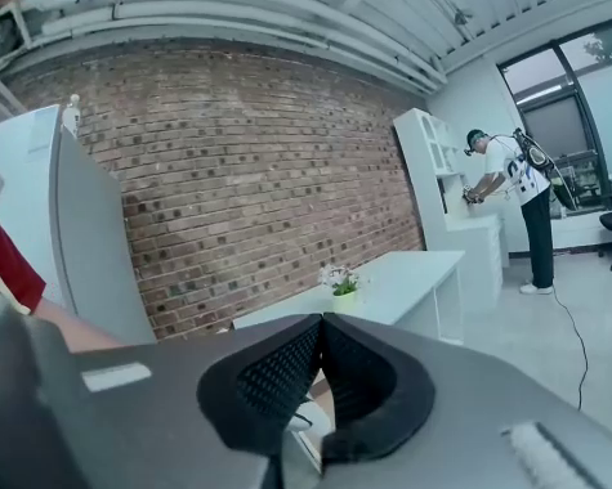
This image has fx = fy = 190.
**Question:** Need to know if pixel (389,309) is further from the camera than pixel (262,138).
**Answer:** No.

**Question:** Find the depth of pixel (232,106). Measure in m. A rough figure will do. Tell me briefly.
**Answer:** From the viewpoint of this photo, pixel (232,106) is 0.94 m away.

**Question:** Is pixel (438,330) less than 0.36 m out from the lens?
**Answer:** No.

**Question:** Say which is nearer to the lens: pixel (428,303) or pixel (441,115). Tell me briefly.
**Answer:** Of pixel (428,303) and pixel (441,115), the camera is closer to pixel (428,303).

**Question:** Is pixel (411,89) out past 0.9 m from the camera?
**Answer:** Yes.

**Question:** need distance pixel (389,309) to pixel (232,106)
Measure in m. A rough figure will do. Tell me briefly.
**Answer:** As the crow flies, pixel (389,309) to pixel (232,106) is 1.32 m.

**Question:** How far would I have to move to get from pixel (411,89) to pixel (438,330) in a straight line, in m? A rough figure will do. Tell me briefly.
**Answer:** The straight-line distance between pixel (411,89) and pixel (438,330) is 2.76 m.

